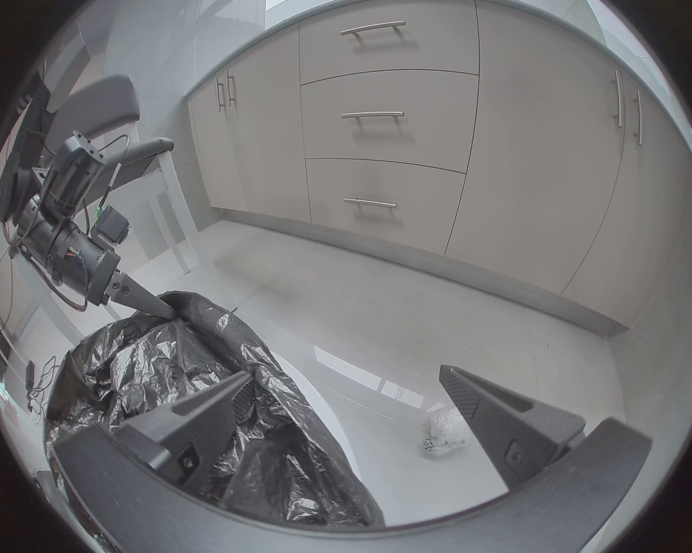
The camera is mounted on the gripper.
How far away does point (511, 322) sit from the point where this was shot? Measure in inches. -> Roughly 16.5 in from the viewpoint.
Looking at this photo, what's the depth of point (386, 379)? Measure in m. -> Roughly 0.338 m from the viewpoint.
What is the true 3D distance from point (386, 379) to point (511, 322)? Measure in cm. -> I get 41.2 cm.
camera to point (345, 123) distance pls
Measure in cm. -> 39.3 cm or so.
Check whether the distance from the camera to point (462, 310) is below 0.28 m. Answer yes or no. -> no
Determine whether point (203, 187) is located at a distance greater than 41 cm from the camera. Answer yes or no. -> yes
